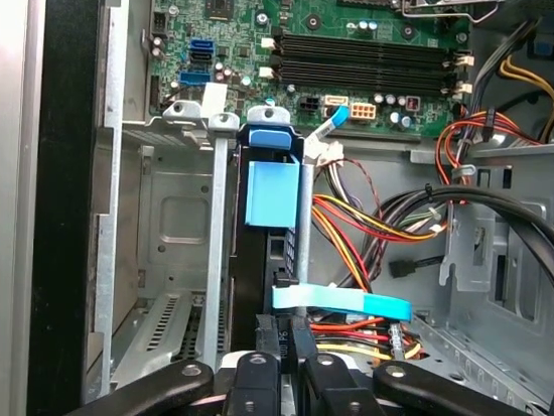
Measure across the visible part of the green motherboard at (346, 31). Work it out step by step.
Actual span ≈ 24.1 cm
Edges: (153, 20), (467, 39)
Span in the image = √((467 − 153)² + (39 − 20)²) = 315 px
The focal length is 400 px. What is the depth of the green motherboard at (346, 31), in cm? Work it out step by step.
Depth = focal length × actual span ÷ span in the image = 400 × 24.1 ÷ 315 = 30.6 cm
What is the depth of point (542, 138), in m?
0.294
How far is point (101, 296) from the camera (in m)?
0.147
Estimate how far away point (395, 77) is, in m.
0.302
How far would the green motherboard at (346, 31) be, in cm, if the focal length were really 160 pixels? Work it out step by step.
Depth = focal length × actual span ÷ span in the image = 160 × 24.1 ÷ 315 = 12.2 cm
